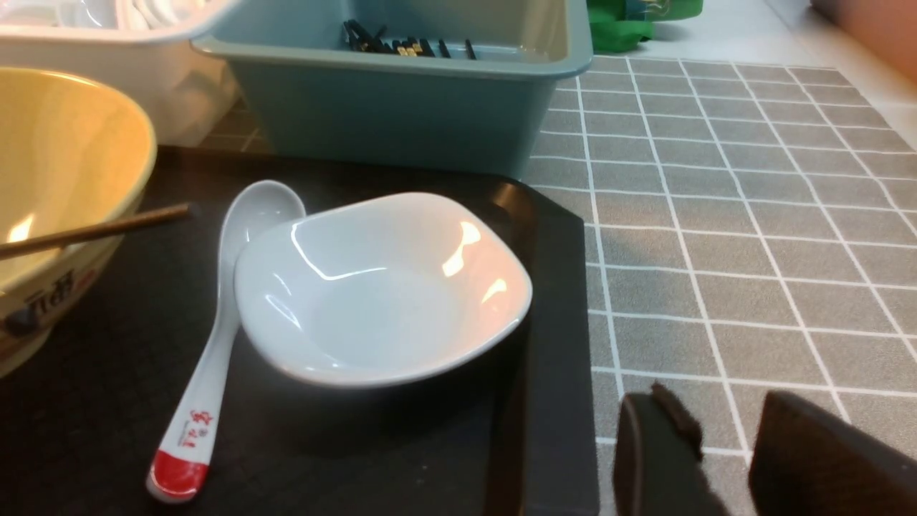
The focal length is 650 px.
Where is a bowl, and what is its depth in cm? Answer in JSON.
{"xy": [383, 285], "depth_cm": 32.9}
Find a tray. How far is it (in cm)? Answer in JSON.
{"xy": [466, 443], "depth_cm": 26.5}
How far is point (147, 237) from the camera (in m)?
0.37
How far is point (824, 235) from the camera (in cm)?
39.6
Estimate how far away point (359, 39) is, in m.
0.59
